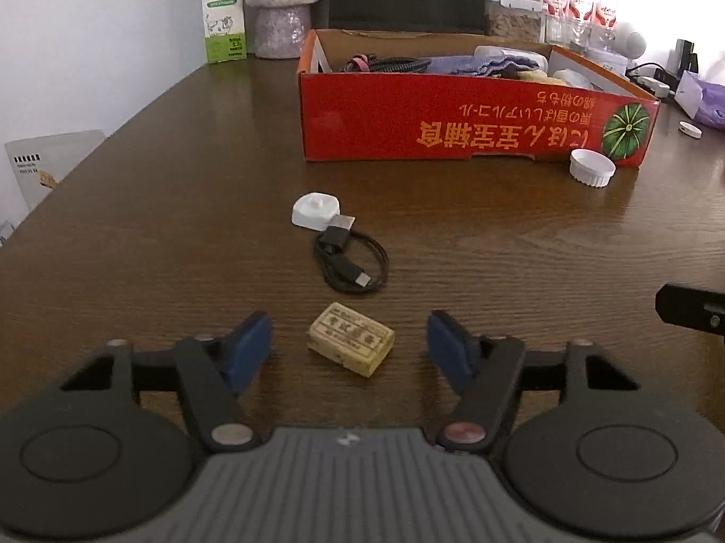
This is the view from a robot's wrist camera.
If the camera's far clipping plane were pulled steadily inward, which of the white charger or the eraser would get clipped first?
A: the white charger
B: the eraser
A: the white charger
Is `depth(the eraser) - depth(the white charger)` negative or positive?
A: positive
B: negative
B: negative
